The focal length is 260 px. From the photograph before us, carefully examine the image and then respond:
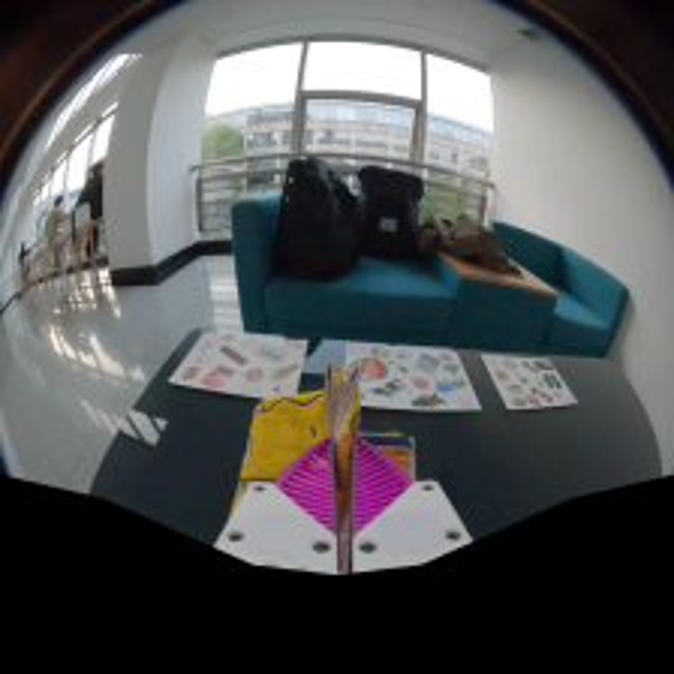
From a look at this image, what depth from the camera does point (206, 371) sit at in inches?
15.09

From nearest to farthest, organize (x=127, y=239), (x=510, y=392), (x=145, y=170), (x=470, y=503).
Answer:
(x=470, y=503) < (x=510, y=392) < (x=145, y=170) < (x=127, y=239)

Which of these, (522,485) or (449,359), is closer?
(522,485)

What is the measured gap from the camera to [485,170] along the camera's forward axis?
2.06 meters

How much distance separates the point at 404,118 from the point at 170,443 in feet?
10.06

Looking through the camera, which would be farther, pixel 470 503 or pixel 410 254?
pixel 410 254

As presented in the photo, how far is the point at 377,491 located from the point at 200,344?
44.3cm

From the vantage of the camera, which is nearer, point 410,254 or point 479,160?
point 410,254

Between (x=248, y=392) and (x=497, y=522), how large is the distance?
1.215 ft

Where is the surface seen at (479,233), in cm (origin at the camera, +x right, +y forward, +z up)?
(47.8, 74.2, 34.6)

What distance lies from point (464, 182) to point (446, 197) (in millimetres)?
287

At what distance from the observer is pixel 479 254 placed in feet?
2.55

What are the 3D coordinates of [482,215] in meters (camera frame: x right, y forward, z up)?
(1.567, 2.301, 1.305)

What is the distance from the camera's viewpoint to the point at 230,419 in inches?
12.24

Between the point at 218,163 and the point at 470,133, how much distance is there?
8.957 feet

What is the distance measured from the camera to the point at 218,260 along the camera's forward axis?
7.904ft

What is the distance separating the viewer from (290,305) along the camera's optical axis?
0.80m

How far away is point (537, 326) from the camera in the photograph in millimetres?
763

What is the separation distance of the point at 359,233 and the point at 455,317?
1.830 ft

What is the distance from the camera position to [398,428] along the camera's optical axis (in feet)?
1.04

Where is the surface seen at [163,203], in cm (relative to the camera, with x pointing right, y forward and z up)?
(-164.3, 183.1, 125.9)

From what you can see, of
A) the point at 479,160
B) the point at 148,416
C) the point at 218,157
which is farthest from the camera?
the point at 218,157

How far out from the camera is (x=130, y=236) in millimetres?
1740
